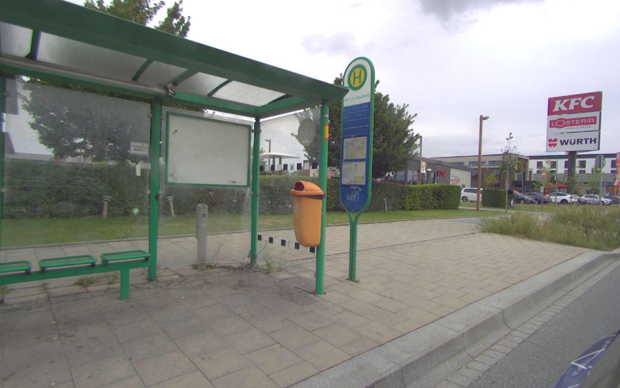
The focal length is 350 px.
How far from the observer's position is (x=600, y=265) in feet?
23.6

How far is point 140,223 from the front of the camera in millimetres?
8428

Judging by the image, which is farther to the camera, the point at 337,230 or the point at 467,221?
the point at 467,221

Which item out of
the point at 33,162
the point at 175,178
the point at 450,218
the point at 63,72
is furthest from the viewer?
the point at 450,218

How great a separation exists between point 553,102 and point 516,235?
7491 cm

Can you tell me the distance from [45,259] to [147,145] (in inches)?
96.5

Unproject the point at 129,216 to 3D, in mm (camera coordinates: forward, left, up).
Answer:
(9593, 5037, -603)

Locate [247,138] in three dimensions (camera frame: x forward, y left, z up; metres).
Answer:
(5.20, 0.95, 0.81)

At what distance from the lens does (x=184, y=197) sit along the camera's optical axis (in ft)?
35.8

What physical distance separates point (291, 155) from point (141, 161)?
16.4 metres

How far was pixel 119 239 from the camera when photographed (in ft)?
21.3

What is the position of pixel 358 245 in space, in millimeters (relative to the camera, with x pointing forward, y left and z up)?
(7240, -997, -1018)

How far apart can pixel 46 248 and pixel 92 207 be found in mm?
4289

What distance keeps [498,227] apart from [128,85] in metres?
10.5

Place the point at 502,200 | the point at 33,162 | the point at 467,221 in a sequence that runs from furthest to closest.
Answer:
the point at 502,200
the point at 467,221
the point at 33,162

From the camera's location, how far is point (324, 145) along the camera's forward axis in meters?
4.16

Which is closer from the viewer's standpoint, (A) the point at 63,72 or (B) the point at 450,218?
(A) the point at 63,72

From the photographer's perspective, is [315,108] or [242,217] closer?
[315,108]

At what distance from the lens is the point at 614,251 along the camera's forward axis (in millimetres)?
8599

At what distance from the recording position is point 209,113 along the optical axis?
476 cm

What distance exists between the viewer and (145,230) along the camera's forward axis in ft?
24.8

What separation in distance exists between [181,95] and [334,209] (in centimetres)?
1178

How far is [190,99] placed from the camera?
4.48 m
